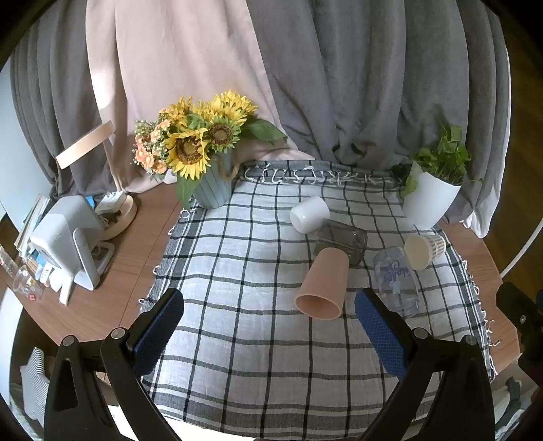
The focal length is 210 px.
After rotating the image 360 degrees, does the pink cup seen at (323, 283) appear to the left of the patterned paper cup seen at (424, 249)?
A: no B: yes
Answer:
B
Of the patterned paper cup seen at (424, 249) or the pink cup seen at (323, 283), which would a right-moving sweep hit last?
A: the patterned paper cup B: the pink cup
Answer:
A
